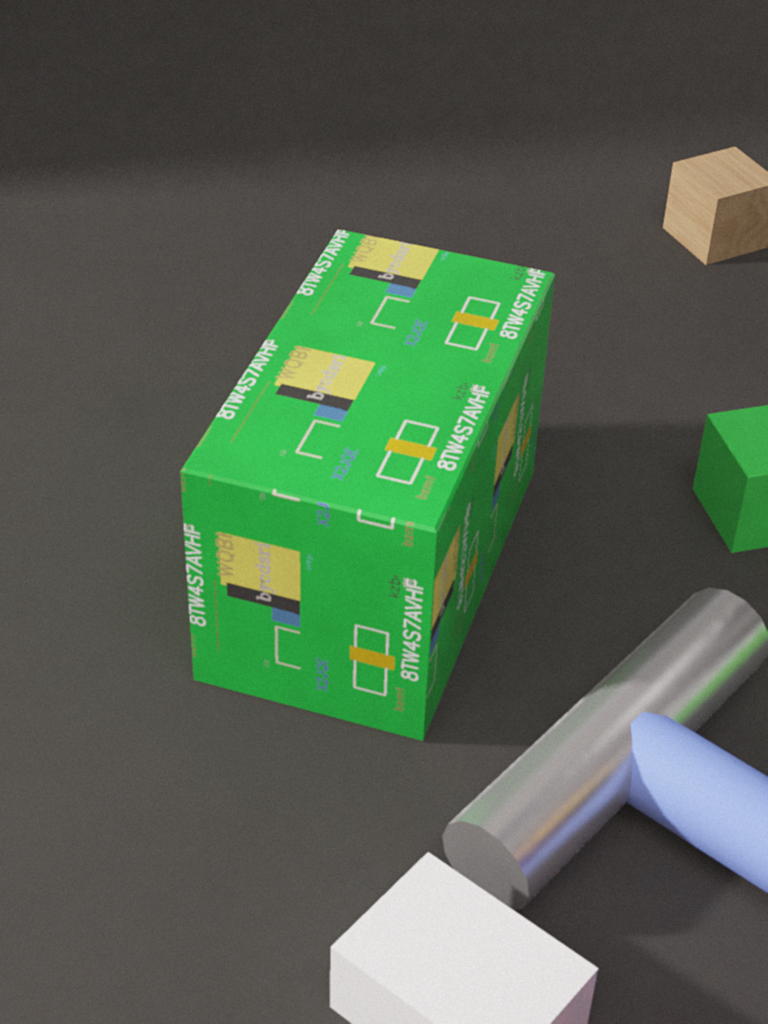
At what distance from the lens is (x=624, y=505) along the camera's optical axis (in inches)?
21.48

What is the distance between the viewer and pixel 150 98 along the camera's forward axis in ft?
2.406

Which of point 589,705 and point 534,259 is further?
point 534,259

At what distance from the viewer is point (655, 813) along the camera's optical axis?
439 millimetres

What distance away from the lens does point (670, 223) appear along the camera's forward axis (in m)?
0.663

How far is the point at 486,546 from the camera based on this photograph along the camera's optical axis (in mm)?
498

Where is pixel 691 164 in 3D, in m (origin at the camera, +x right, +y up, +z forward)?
(0.115, 0.130, 0.649)

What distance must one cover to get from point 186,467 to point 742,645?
0.158 metres

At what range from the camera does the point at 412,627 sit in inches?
17.43

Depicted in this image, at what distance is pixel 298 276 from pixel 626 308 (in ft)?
0.394

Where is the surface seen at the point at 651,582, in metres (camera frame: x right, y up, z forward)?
(0.080, -0.021, 0.520)

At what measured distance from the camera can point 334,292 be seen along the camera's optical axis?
1.617 ft

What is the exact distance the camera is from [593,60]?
77.1cm

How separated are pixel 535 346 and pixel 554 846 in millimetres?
151

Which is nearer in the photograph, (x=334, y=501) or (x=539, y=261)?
(x=334, y=501)

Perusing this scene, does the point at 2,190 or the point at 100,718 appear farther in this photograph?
the point at 2,190

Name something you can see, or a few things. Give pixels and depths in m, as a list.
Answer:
- box [366,481]: 0.431 m

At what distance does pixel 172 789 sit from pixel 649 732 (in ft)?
0.410
